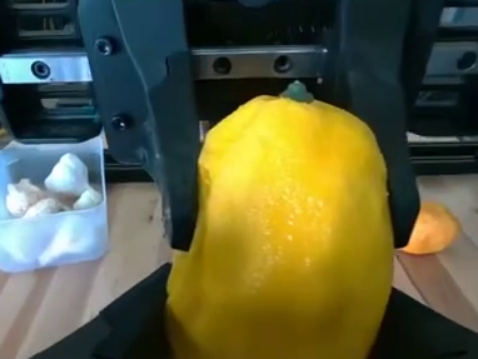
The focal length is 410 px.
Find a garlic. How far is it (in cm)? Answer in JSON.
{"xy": [66, 179], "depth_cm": 50.0}
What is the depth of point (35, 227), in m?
0.383
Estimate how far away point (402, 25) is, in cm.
10.3
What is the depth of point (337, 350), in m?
0.071
